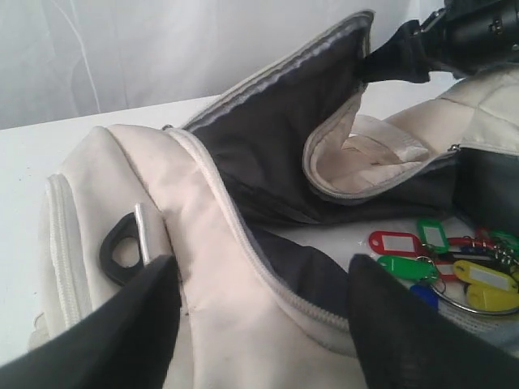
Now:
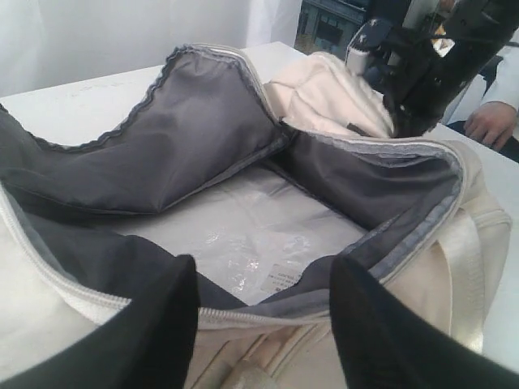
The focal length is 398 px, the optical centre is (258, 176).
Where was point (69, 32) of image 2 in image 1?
[234, 47]
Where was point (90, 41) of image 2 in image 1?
[250, 55]
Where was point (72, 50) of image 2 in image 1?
[234, 63]
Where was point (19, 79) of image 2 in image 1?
[188, 86]
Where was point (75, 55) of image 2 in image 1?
[236, 68]
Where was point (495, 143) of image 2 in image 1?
out of view
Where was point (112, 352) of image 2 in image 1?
on the gripper
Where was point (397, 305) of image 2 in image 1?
on the gripper
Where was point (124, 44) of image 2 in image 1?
[279, 58]
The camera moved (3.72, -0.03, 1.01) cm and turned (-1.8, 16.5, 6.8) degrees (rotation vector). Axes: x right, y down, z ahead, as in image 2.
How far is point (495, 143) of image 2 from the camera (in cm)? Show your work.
Same point in image 1: out of view, so can't triangulate
Estimated depth ≈ 77.0 cm
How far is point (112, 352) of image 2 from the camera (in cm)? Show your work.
Same point in image 1: it moves with the camera, so can't triangulate
Estimated depth ≈ 7.2 cm
